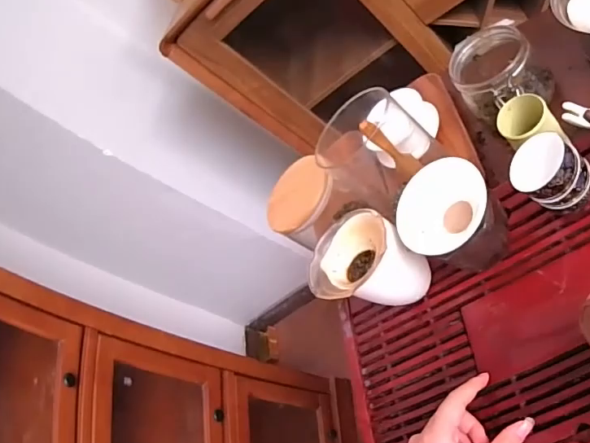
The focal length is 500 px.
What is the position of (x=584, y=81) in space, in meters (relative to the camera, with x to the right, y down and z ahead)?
(0.321, -0.171, 0.492)

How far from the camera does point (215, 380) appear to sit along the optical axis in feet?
3.790

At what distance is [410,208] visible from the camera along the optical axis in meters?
0.414

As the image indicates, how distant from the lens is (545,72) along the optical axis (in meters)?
0.505

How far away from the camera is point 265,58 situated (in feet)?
4.397

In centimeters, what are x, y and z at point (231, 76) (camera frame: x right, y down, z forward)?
(-15.7, -31.2, 108.0)

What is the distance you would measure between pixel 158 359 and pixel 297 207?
27.14 inches

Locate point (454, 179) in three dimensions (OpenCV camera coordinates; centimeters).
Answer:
(13.0, -3.5, 39.6)

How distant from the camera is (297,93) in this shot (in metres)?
1.226

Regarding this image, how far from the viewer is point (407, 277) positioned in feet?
1.440

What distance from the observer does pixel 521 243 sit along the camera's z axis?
41.2 cm

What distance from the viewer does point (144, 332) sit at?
3.592 feet

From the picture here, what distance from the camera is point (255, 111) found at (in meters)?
1.157
